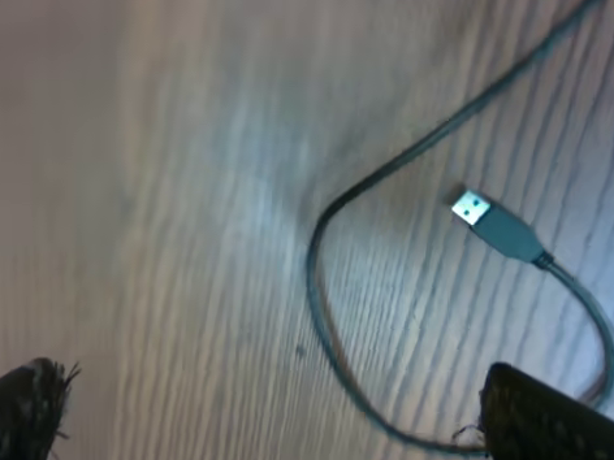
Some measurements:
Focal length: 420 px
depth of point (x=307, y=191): 21.5 centimeters
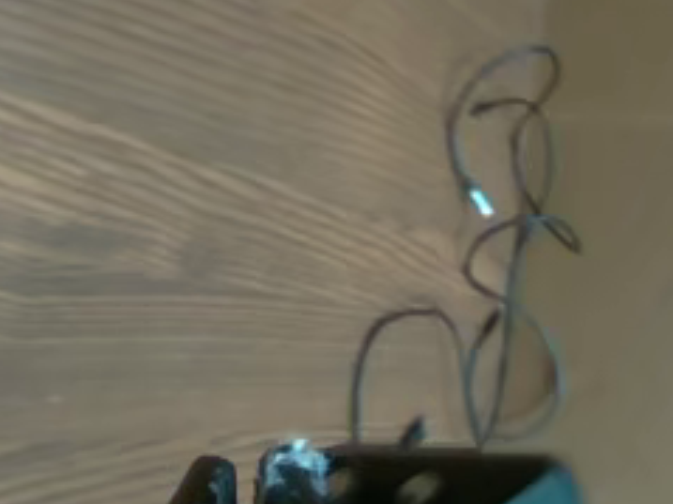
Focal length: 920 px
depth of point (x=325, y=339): 68.1 centimeters
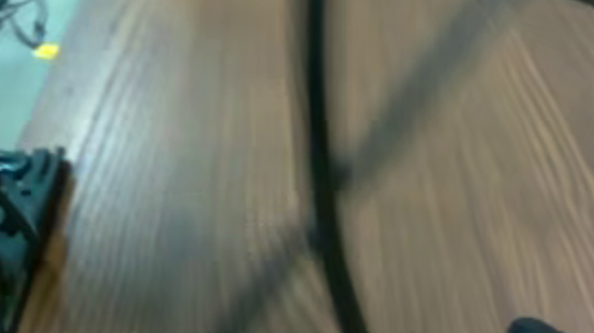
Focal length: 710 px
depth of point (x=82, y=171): 55.2 centimeters
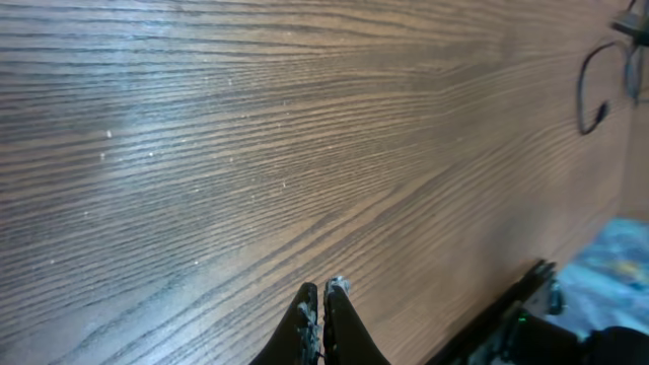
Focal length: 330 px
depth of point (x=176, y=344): 18.7 centimeters
